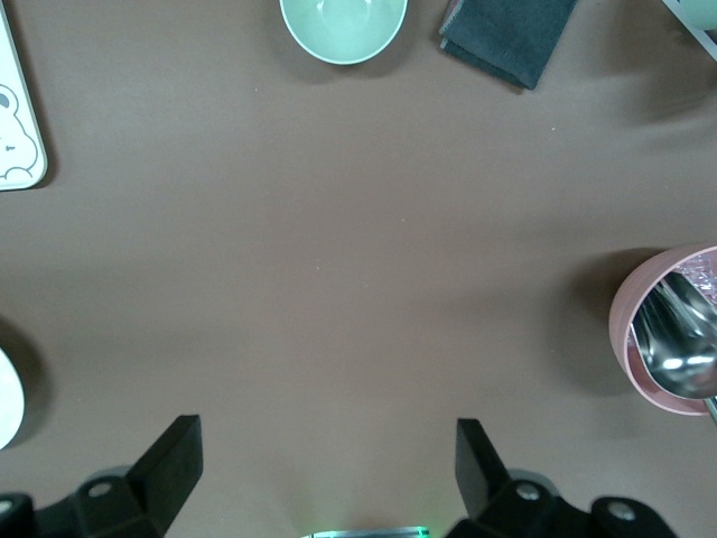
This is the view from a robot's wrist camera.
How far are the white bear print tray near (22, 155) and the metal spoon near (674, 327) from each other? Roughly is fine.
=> About 763 mm, straight-line.
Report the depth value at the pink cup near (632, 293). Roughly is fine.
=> The depth is 484 mm.
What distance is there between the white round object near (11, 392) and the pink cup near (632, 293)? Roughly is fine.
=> My estimate is 759 mm.
